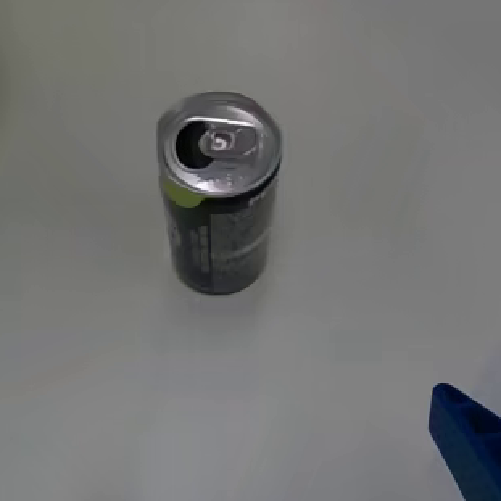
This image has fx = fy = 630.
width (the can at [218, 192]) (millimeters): 48
